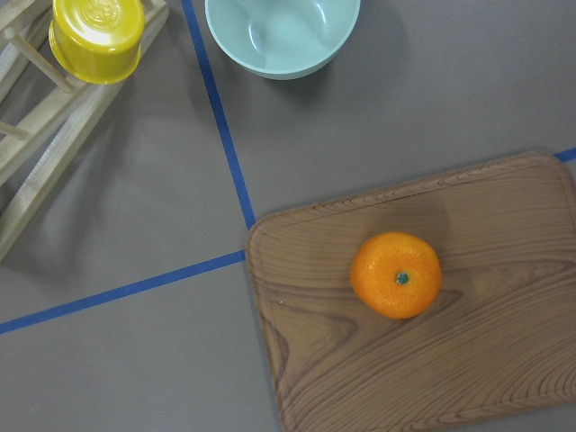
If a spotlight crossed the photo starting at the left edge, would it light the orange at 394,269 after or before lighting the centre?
after

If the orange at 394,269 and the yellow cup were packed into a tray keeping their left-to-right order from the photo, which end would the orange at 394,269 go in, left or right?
right

